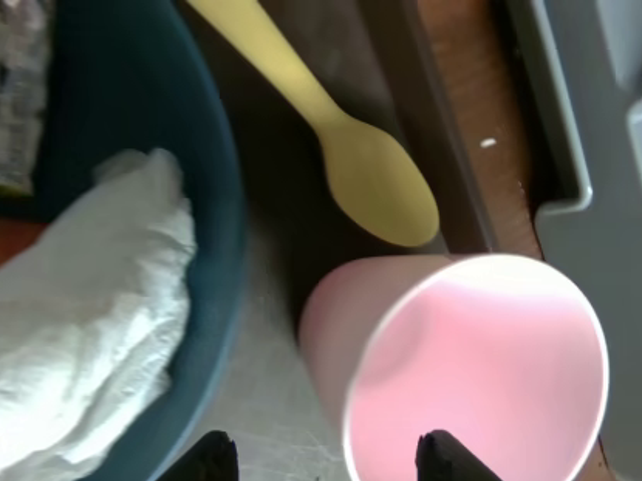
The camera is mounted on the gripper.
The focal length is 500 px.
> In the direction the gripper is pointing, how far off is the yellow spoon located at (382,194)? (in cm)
The forward distance from the fingertips along the gripper's pointing direction to the yellow spoon located at (382,194) is 11.3 centimetres.
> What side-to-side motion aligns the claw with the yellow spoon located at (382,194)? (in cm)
The off-center distance of the yellow spoon located at (382,194) from the gripper centerline is 2.3 centimetres right.
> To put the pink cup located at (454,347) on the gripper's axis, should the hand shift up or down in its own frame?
In gripper coordinates, pointing straight at the pink cup located at (454,347) requires the gripper to move down.
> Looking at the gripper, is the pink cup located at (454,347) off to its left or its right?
To center on the pink cup located at (454,347), the arm must translate right.
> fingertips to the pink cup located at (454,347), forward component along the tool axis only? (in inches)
Ignoring sideways offset, the pink cup located at (454,347) is ahead of the fingertips along the approach axis by 3.2 inches.
